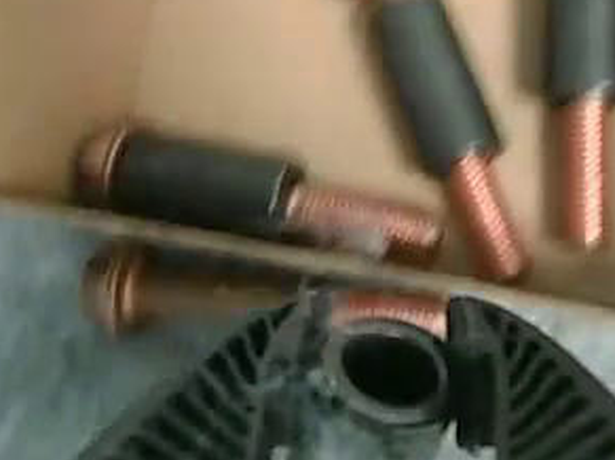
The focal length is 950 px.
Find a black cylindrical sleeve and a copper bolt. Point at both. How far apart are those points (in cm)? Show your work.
Black cylindrical sleeve: at (438, 91), depth ≈ 18.2 cm
Copper bolt: at (385, 228), depth ≈ 18.6 cm
Gap across the image ≈ 2.9 cm
Depth gap = 18.6 - 18.2 = 0.4 cm
Distance = √(gap across the image² + depth gap²) = √(2.9² + 0.4²) = 2.9 cm
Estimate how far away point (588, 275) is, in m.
0.185
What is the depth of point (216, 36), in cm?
21.1
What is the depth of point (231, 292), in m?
0.192
